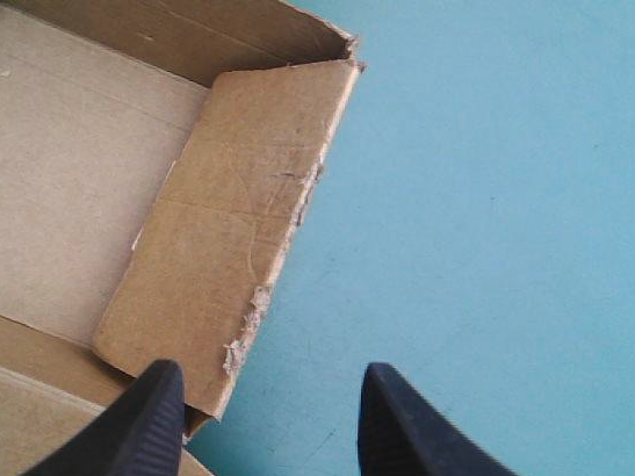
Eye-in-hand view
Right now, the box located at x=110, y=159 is 10.1 inches from the gripper tips.
